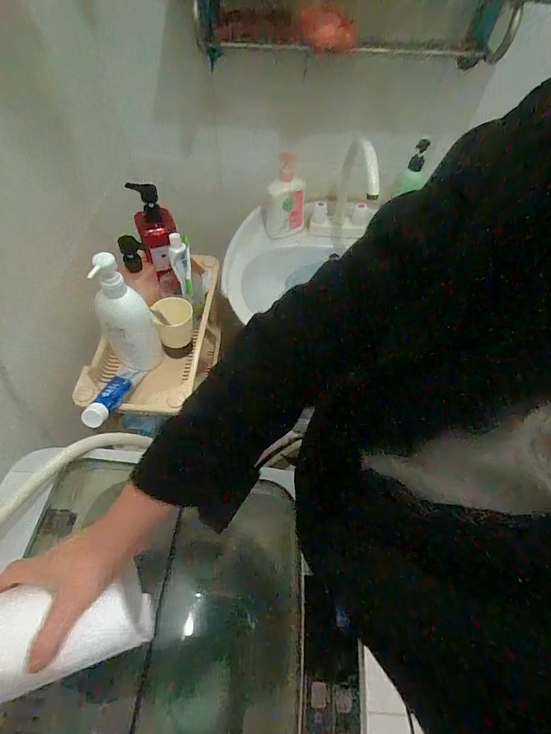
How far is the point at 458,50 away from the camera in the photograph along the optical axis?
671mm

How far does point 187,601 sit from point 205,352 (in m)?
0.678

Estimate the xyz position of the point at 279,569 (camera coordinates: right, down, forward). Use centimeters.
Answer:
(0.5, 25.4, 46.7)

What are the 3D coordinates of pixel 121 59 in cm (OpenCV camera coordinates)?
(-27.9, -55.9, 67.6)

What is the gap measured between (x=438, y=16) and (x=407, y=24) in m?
0.150

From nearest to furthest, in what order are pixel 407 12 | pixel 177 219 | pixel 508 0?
pixel 508 0 < pixel 407 12 < pixel 177 219

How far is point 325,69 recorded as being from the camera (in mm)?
734

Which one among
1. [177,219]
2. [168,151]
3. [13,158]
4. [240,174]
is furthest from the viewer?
[177,219]

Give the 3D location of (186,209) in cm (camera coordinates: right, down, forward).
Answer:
(-26.9, -47.5, 112.5)

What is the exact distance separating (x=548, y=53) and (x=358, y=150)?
0.352 m

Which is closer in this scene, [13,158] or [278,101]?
[13,158]

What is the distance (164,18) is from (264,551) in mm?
816

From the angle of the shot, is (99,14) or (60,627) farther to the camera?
(99,14)

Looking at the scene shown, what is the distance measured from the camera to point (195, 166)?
3.079 feet

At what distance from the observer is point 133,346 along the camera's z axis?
2.192ft

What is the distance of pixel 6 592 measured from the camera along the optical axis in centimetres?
33.9

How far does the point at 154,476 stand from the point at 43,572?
0.124 meters

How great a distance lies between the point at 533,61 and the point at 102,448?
95.1 centimetres

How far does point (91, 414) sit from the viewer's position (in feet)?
1.858

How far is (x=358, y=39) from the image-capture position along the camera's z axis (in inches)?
26.70

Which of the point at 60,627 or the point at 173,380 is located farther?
the point at 173,380

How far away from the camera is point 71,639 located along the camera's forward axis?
0.316m

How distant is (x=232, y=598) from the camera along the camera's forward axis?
446mm
